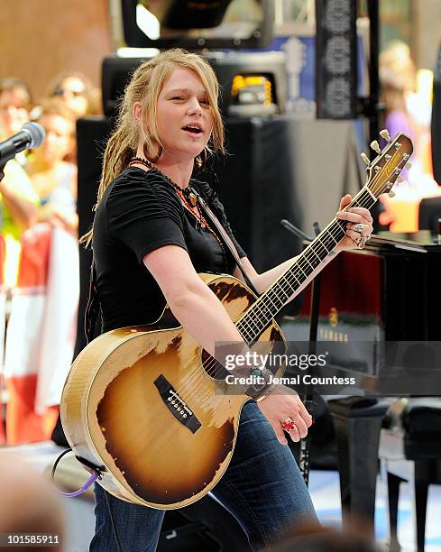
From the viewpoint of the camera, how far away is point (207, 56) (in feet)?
30.3

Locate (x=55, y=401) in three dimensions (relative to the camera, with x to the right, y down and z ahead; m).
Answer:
(-0.86, 0.66, 11.83)

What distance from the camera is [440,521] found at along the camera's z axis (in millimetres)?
9070

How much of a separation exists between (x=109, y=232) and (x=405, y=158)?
1.03 m

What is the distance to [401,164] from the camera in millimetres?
5625

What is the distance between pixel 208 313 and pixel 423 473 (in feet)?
10.4

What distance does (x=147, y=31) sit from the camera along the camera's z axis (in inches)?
406

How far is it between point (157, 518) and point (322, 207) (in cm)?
522

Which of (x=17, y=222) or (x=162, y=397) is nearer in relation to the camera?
(x=162, y=397)

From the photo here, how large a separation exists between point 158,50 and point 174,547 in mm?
3774

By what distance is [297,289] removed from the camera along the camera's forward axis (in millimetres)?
5297

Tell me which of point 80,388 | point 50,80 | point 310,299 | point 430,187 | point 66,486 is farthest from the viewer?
point 50,80

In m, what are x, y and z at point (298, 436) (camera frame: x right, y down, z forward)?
(0.17, 0.35, 4.94)

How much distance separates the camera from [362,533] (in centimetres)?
371

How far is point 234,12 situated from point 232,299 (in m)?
5.53

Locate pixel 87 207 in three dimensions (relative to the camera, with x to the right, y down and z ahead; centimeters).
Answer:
(-58, -30, 996)

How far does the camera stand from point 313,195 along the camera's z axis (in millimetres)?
10125

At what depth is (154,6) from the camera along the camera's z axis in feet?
33.9

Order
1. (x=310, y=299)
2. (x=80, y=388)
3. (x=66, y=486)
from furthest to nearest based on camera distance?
1. (x=310, y=299)
2. (x=66, y=486)
3. (x=80, y=388)

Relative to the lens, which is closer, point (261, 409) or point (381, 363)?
point (261, 409)

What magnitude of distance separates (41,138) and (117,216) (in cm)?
35

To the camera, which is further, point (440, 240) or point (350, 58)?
point (350, 58)

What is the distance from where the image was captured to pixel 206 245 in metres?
5.15
